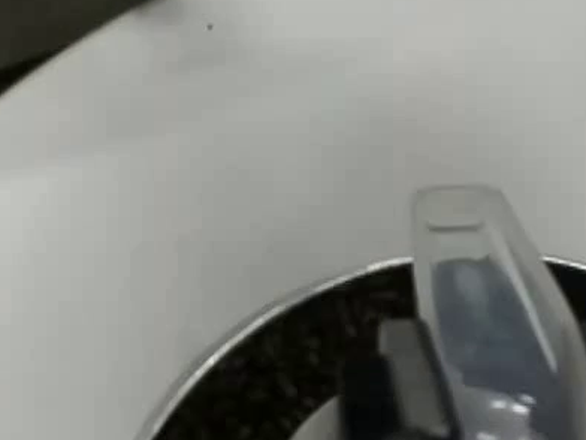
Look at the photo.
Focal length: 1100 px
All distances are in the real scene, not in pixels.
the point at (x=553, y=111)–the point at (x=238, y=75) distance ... 12.9 centimeters.
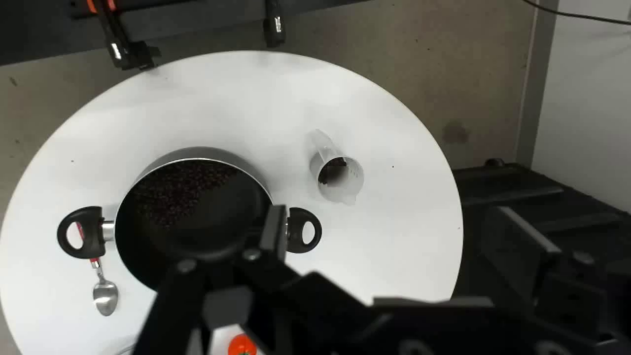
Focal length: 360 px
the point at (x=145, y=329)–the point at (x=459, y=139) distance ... 168.6 centimeters.
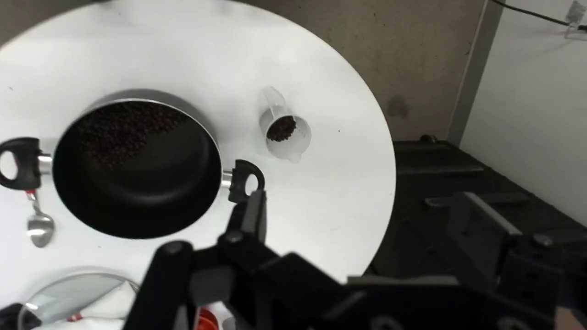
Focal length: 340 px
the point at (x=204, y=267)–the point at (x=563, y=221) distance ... 131.9 centimeters.
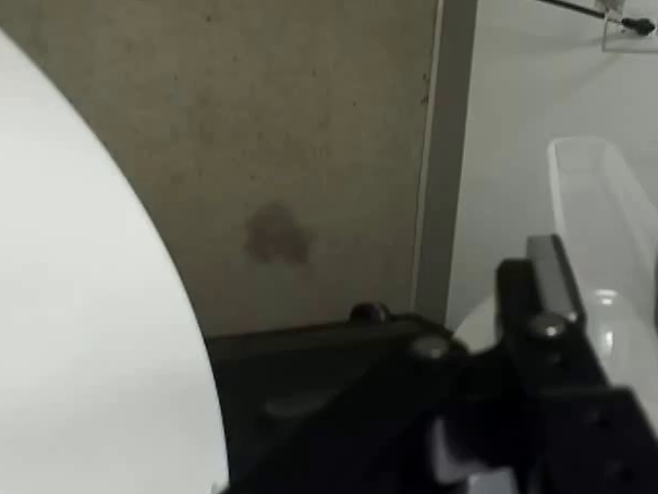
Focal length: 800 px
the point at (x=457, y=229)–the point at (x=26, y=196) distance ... 110.1 centimeters.
